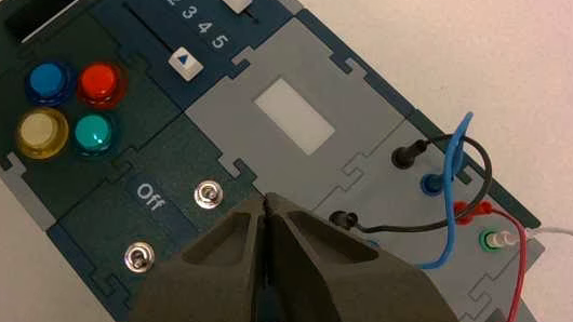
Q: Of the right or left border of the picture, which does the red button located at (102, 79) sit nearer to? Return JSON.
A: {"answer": "left"}
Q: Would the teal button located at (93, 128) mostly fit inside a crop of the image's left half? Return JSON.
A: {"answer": "yes"}
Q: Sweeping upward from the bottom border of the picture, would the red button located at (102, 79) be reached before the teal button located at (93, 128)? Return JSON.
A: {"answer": "no"}
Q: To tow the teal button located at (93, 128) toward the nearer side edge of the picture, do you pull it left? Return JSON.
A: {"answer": "yes"}
